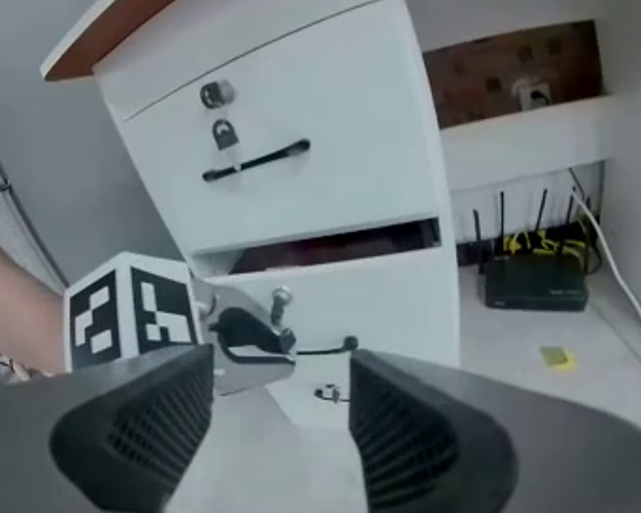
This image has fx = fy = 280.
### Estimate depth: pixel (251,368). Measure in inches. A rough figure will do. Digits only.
9

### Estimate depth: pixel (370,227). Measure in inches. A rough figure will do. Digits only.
10

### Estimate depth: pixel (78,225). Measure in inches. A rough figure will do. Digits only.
20

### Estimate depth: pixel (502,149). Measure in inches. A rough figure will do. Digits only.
22

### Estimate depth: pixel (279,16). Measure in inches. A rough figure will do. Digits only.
7

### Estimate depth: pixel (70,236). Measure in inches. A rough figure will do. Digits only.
20

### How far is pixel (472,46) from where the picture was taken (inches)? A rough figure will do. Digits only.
20

